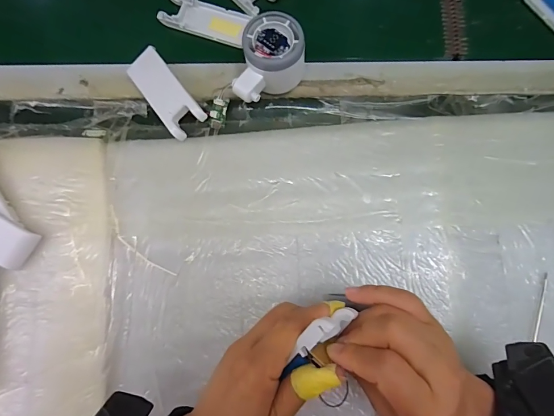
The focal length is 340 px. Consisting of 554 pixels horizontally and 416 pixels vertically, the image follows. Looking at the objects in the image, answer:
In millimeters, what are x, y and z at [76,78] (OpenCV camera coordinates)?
(-217, -140, 389)

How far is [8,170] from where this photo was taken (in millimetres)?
356

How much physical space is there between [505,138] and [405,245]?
154 mm

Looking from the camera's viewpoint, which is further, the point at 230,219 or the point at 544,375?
the point at 230,219

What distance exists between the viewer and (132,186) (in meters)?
0.353

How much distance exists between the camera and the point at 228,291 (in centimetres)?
33.1

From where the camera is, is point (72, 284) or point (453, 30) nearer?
point (72, 284)

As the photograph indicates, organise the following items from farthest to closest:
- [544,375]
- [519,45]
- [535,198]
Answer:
[519,45] > [535,198] > [544,375]

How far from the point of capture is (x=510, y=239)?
1.032ft

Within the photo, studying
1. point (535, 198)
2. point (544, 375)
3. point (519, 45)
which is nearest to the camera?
point (544, 375)

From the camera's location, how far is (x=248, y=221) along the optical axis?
34.1 centimetres

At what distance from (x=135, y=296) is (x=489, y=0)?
0.499 metres

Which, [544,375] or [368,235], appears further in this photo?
[368,235]

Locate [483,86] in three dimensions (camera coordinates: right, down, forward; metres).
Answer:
(0.222, -0.129, 0.351)

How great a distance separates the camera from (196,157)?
14.10 inches

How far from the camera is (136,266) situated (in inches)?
13.28

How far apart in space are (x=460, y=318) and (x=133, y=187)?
1.124 feet

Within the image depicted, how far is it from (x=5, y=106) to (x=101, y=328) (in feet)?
0.851

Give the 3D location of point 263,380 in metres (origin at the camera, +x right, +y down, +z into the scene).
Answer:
(-0.008, 0.106, 0.206)

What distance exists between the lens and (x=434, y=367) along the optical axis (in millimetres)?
191

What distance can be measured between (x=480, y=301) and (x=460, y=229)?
0.231 feet

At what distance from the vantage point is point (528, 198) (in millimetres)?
322

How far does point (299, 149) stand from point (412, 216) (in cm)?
13.2
